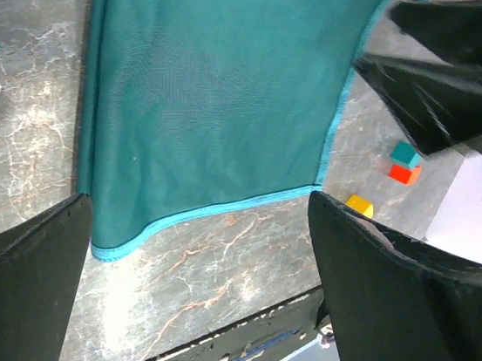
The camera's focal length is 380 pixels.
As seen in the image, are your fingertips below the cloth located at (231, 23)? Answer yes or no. yes
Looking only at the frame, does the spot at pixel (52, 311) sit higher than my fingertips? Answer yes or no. no
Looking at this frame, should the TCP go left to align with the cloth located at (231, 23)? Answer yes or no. no
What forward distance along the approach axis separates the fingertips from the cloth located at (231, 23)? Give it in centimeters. roughly 12.6 centimeters
